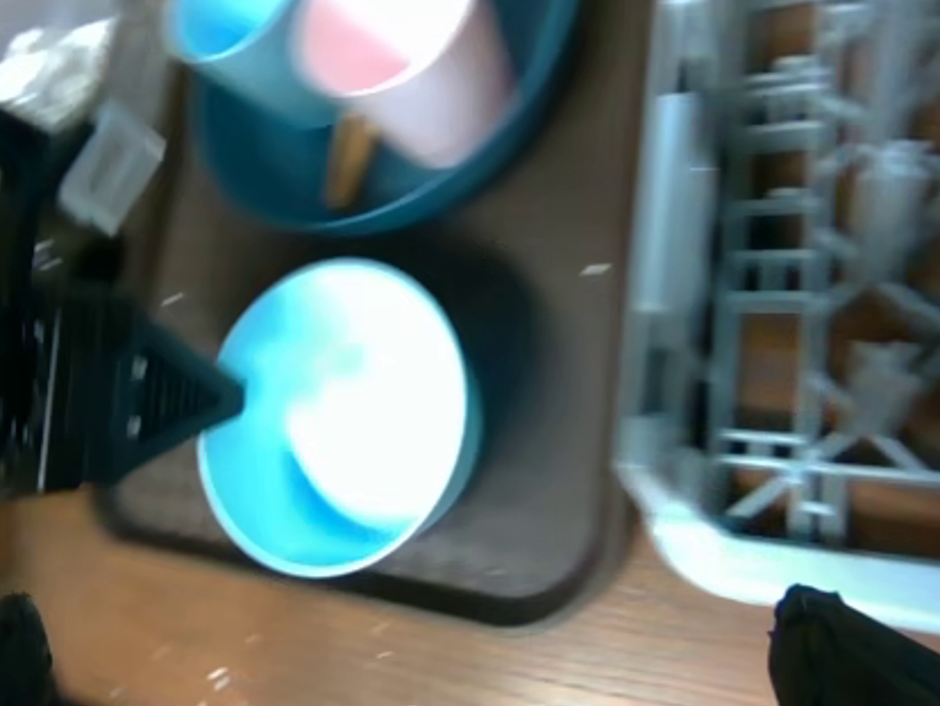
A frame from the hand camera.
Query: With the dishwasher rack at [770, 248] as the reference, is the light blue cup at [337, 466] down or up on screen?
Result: down
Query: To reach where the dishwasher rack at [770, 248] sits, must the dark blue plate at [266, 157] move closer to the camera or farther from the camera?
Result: closer
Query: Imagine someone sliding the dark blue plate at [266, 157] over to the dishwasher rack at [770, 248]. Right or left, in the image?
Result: right
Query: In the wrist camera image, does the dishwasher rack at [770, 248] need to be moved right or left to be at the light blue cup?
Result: left
